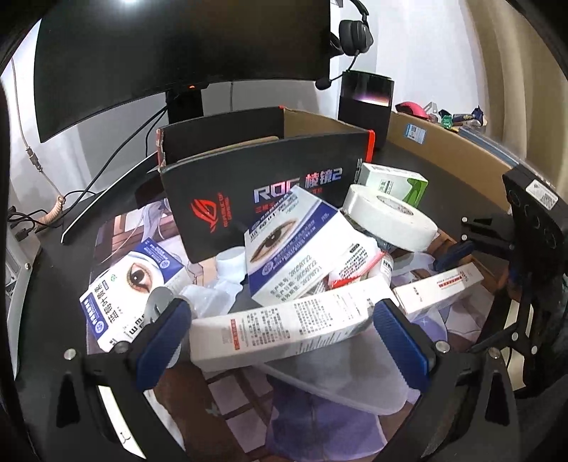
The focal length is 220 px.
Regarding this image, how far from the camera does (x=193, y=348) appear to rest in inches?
3.97

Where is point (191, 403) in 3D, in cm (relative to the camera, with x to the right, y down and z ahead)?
(-6.3, 11.6, 10.9)

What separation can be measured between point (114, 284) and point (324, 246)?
0.592ft

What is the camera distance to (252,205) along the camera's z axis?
0.660 feet

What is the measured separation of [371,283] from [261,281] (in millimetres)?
69

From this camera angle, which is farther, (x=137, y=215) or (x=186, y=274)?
(x=137, y=215)

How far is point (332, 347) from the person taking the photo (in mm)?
127

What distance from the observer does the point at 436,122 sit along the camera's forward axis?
455 mm

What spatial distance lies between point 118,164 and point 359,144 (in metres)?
0.590

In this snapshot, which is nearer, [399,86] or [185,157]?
[185,157]

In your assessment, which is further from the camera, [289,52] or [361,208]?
[289,52]

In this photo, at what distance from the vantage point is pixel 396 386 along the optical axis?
0.108 metres

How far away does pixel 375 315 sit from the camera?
108 mm

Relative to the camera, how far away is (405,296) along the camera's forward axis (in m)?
0.148

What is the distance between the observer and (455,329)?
14.4 cm

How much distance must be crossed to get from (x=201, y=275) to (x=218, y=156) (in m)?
0.112

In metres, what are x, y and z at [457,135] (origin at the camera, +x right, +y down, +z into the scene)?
(0.459, -0.267, 0.386)
